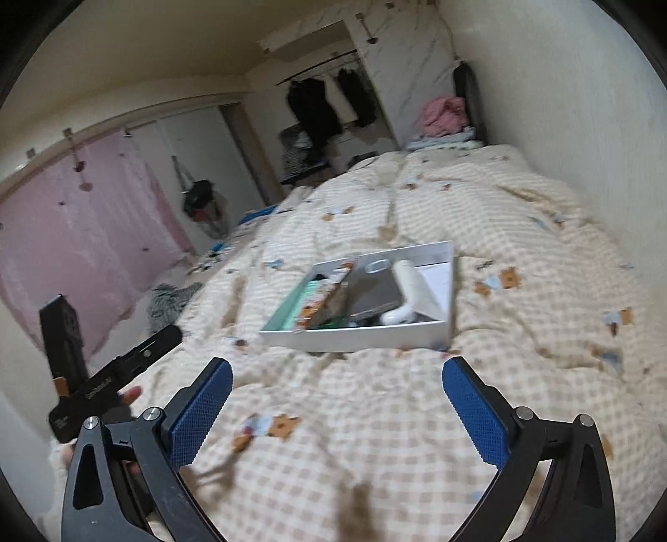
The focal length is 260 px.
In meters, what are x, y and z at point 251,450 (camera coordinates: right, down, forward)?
(-0.076, 0.146, 0.184)

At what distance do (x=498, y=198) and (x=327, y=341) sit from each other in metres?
0.384

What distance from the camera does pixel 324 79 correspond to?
181.2 cm

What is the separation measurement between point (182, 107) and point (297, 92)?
108.9cm

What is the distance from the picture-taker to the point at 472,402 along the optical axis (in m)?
0.076

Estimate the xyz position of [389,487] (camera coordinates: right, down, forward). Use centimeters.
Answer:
(3.4, 13.3, 12.9)

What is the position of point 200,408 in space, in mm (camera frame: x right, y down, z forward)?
(-49, 44, 75)

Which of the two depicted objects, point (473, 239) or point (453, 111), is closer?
point (473, 239)

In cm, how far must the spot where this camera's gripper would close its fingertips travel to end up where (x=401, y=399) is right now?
10.8

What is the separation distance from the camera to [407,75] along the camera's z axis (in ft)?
4.763

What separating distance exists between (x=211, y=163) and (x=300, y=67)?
1.344 metres

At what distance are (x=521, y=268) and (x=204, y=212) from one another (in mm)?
2114

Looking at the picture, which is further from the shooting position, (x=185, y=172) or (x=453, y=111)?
(x=185, y=172)

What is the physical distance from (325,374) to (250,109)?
3135mm

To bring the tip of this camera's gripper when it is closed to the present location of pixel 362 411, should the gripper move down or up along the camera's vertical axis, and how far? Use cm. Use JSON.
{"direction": "down", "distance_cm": 7.4}

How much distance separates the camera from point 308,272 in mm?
491

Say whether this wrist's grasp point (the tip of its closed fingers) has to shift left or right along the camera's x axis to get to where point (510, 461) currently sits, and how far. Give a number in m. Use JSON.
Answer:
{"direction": "right", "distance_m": 0.044}

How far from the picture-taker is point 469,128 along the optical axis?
114.7cm

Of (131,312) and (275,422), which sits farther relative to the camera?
(131,312)

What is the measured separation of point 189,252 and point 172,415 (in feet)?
6.695

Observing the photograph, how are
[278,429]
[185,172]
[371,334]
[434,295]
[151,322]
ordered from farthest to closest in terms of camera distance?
1. [185,172]
2. [151,322]
3. [434,295]
4. [371,334]
5. [278,429]

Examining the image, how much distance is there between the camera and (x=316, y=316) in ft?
1.092

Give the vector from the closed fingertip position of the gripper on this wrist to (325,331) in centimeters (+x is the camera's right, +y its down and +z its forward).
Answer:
(-1.6, 1.9, 17.5)

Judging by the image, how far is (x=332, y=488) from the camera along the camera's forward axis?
135 mm

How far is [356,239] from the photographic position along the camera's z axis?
50.7 centimetres

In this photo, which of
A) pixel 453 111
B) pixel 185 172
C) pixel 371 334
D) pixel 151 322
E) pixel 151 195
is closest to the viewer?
pixel 371 334

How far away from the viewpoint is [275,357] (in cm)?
32.8
